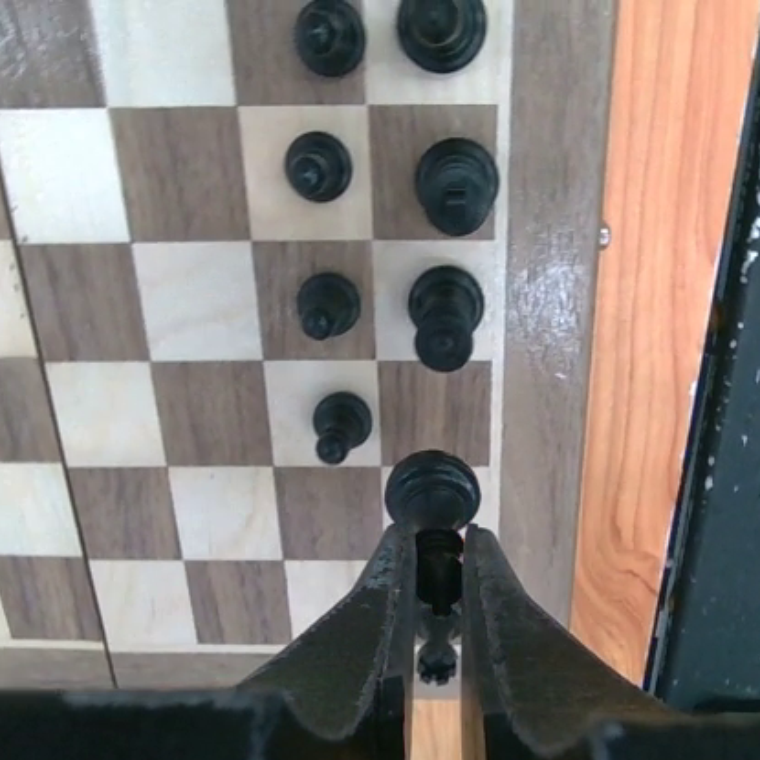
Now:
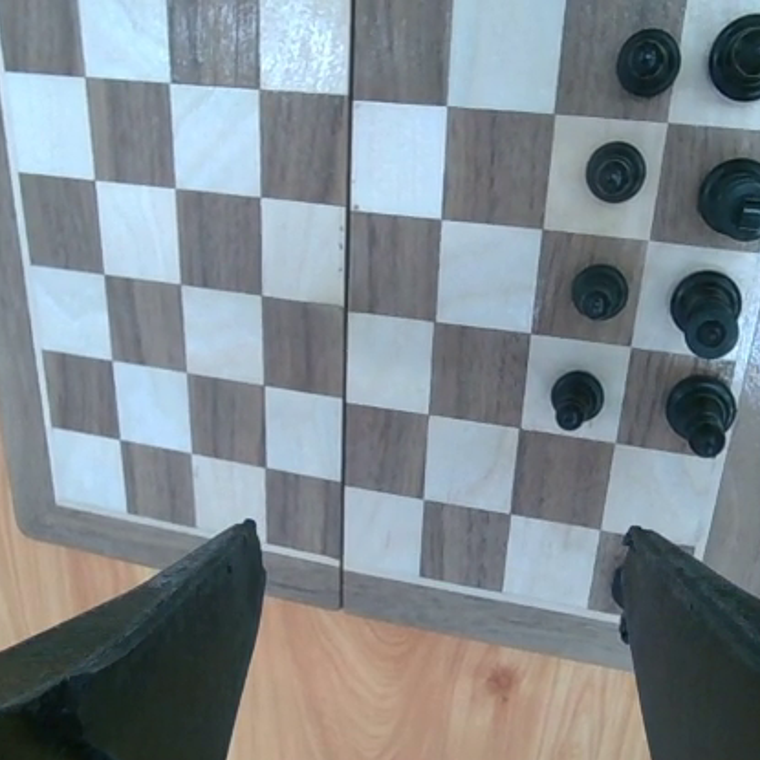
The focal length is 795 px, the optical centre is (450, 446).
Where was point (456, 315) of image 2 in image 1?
[173, 351]
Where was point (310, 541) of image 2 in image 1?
[63, 627]
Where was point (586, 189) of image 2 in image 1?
[290, 190]
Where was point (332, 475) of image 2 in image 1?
[71, 550]
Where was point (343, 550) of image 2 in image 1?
[104, 631]
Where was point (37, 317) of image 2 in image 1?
out of view
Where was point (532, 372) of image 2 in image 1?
[272, 403]
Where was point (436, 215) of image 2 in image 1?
[123, 238]
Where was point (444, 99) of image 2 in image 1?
[101, 99]
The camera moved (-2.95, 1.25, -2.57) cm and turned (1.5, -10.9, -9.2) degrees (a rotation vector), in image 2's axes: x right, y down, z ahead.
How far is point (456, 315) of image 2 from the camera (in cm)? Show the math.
In image 1: (173, 351)
Lens distortion: small
With the camera's turn undone = (173, 351) rotated by (-1.5, 10.9, 9.2) degrees = (350, 346)
Parallax in x = 350 - 456 = -106 px
Pixels from centre = 350 - 450 = -100 px
Depth = (focal length * move right - pixels from centre * move ahead) / parallax = (795 * (-2.95) - (-100) * (-2.57)) / (-106) = (-2345.25 - 257) / (-106) = -2602.25 / (-106) = 24.5 cm
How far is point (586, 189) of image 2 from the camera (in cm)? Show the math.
In image 1: (290, 190)
Lens distortion: small
With the camera's turn undone = (290, 190) rotated by (-1.5, 10.9, 9.2) degrees = (483, 207)
Parallax in x = 483 - 586 = -103 px
Pixels from centre = 483 - 450 = 33 px
Depth = (focal length * move right - pixels from centre * move ahead) / parallax = (795 * (-2.95) - 33 * (-2.57)) / (-103) = (-2345.25 - (-84.81)) / (-103) = -2260.44 / (-103) = 21.9 cm
